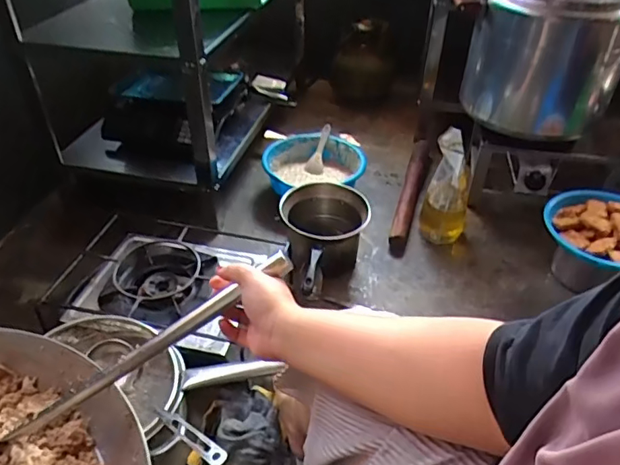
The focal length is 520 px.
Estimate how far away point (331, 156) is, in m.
1.494
